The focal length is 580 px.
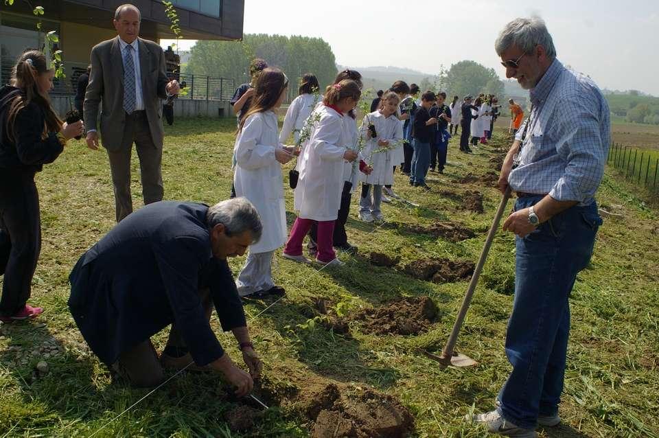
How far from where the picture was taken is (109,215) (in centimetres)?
693

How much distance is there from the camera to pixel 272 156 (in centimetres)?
461

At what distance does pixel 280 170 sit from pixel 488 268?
263cm

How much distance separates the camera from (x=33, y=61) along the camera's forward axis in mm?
3732

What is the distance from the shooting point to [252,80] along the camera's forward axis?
582cm

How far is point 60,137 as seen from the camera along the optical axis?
12.6ft

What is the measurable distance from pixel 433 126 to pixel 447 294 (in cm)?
728

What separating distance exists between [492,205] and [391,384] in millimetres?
7371

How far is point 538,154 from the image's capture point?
2.89 metres

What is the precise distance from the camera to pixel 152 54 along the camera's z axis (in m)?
5.57

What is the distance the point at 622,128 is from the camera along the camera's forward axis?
71.0 m

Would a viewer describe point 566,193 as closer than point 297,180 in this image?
Yes

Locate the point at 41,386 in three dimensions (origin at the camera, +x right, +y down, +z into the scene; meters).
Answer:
(-1.60, 0.94, 3.23)

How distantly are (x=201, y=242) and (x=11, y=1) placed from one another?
2792 mm

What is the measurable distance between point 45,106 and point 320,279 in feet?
9.19

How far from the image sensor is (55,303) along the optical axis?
14.1 feet

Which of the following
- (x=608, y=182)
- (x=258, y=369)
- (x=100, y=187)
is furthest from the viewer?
(x=608, y=182)

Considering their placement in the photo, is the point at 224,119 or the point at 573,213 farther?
the point at 224,119

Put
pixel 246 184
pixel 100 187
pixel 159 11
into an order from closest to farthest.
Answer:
pixel 246 184
pixel 100 187
pixel 159 11

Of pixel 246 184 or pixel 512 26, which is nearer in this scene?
pixel 512 26

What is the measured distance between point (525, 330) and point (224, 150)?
39.5ft

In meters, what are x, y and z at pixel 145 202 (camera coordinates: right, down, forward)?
(-1.86, -0.17, 5.86)

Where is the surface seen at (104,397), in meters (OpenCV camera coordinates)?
(-1.23, 0.97, 3.17)
